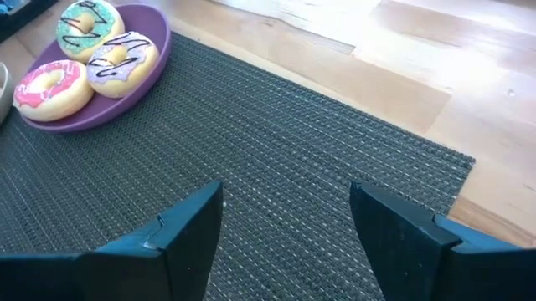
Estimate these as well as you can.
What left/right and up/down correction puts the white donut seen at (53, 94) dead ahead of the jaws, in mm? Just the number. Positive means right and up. [-239, 10]
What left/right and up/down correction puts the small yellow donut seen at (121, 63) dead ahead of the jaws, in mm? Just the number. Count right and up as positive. [-168, 41]
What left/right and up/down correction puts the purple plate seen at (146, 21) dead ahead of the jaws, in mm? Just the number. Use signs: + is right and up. [-171, 90]
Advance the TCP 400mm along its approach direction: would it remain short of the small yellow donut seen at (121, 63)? No
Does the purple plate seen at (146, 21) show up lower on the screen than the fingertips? No
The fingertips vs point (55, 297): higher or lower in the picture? Higher
